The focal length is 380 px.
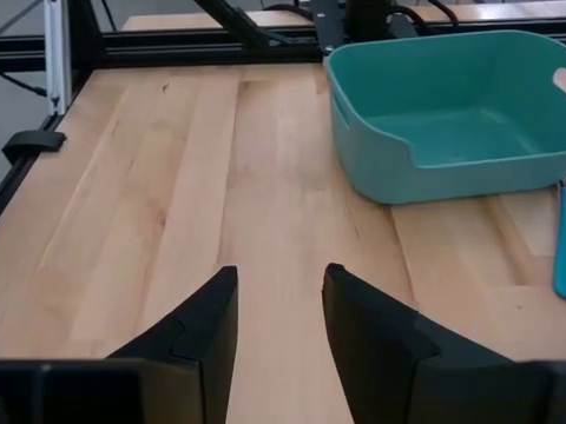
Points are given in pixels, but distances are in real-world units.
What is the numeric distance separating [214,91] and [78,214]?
0.221 meters

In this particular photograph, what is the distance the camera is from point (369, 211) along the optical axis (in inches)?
12.55

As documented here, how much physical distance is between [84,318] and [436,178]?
26.8 cm

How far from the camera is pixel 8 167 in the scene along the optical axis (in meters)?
0.363

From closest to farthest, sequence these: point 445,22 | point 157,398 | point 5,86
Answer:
point 157,398 < point 5,86 < point 445,22

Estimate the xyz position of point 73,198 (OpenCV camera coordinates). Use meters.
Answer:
(-0.185, -0.012, 0.322)

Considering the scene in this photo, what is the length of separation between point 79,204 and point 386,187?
256 millimetres

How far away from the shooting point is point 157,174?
346 mm

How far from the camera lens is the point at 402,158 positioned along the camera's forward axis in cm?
27.0

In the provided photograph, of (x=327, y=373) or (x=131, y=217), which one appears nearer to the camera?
(x=327, y=373)

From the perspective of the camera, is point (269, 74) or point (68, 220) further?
point (269, 74)

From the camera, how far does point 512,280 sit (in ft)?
0.906

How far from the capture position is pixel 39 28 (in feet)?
1.663

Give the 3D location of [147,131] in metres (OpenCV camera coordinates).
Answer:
(-0.143, -0.085, 0.393)

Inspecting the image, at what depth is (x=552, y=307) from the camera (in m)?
0.263

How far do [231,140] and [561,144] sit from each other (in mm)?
290

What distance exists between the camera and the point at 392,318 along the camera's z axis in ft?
0.246
